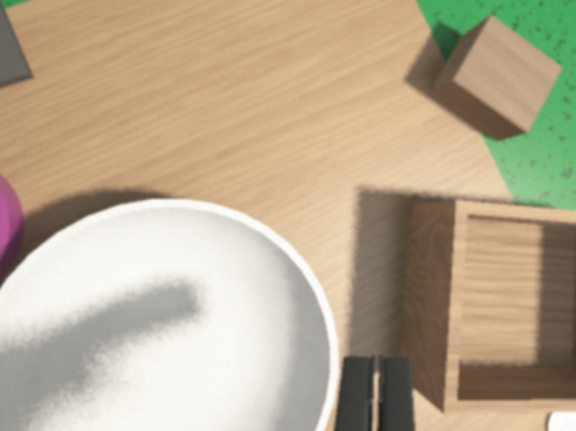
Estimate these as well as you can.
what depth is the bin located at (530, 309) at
The distance between the lens and the bin located at (530, 309) is 0.30 meters.
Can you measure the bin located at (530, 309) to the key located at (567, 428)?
Measured in 3D, the distance from the bin located at (530, 309) to the key located at (567, 428) is 0.07 meters.
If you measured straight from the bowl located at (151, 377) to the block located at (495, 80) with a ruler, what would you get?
The bowl located at (151, 377) and the block located at (495, 80) are 0.21 meters apart.
